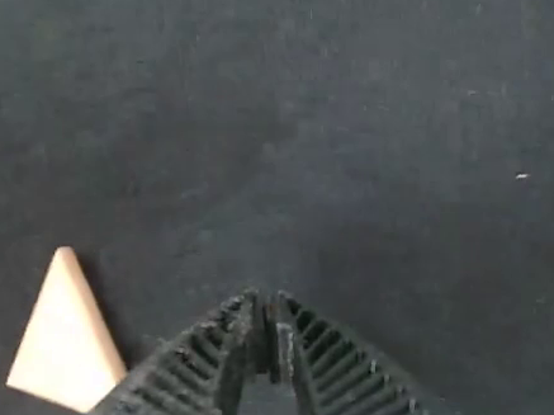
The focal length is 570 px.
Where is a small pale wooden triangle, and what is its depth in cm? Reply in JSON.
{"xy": [66, 338], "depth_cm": 14.6}
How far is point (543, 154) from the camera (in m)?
0.147
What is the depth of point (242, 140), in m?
0.149
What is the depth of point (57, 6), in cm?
15.0
